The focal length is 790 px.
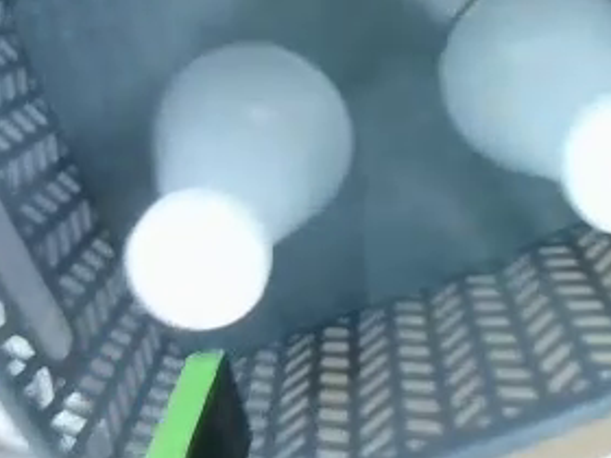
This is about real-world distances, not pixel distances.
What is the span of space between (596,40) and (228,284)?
0.147 m

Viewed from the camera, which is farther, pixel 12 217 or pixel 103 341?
pixel 103 341

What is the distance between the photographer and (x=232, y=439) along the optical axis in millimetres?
141

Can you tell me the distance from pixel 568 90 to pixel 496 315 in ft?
0.383

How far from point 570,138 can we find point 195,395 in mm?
121

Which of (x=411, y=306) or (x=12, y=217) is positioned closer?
(x=12, y=217)

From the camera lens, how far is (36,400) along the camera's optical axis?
271 millimetres

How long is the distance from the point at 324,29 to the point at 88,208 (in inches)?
5.27

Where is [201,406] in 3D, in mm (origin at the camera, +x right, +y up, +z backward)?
(-18, -30, -131)

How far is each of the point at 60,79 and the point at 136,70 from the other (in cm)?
3.7

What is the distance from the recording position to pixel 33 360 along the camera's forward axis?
0.277 meters

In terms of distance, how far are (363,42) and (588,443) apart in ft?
0.805

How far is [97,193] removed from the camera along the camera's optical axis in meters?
0.358

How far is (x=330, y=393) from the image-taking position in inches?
12.58

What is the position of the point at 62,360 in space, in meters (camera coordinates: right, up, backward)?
(-0.094, -0.052, -0.294)

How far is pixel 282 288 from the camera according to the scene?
0.371 m

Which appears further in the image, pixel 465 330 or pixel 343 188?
pixel 343 188

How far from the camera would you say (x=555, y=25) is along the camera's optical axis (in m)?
0.261

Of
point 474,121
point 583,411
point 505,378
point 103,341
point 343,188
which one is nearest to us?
point 583,411

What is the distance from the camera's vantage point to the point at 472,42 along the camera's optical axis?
0.297m

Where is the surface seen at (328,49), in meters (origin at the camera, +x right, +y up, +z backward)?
(0.009, 0.075, -0.328)

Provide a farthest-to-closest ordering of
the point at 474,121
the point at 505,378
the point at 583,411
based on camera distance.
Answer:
the point at 474,121 > the point at 505,378 > the point at 583,411

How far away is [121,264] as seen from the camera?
0.364 meters
